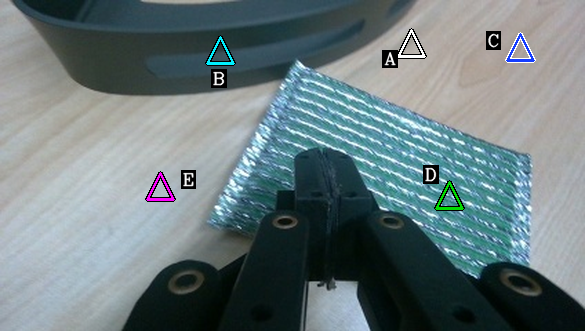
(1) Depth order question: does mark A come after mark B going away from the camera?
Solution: Yes.
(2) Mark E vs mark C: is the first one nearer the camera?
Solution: Yes.
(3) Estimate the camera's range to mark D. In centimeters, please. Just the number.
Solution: 14.9
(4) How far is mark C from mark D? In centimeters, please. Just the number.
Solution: 14.1
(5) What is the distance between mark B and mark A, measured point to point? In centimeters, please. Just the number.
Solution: 13.0
